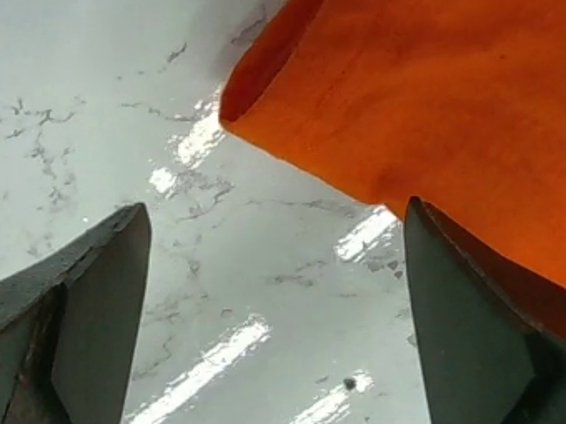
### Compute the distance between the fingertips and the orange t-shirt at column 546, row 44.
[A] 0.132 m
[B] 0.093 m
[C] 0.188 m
B

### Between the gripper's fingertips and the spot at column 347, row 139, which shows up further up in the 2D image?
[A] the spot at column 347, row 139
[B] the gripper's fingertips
A

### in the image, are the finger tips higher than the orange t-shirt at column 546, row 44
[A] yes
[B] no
B

